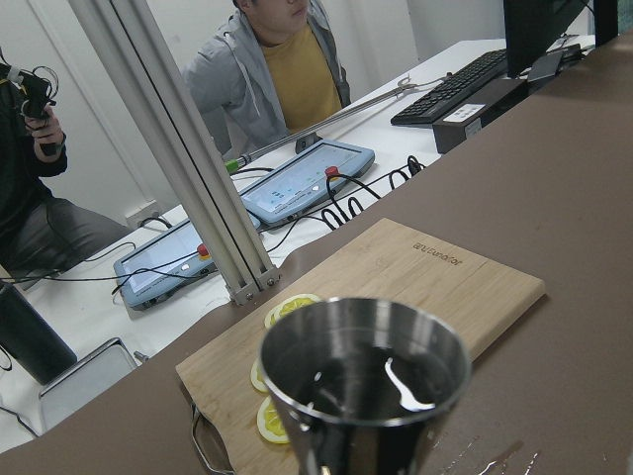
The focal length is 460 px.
depth to the surface at x=86, y=110: 84.2 inches
range to the surface at x=395, y=132: 45.4 inches
3D dist the surface at x=92, y=218 to the surface at x=463, y=43: 52.4 inches
sensor-to-surface at x=92, y=218 distance: 50.9 inches
the surface at x=28, y=327 compared to the surface at x=571, y=213, nearer: the surface at x=571, y=213
depth to the surface at x=463, y=43: 62.6 inches
range to the surface at x=262, y=449: 15.6 inches
the surface at x=86, y=110 → the surface at x=395, y=132 length: 64.6 inches
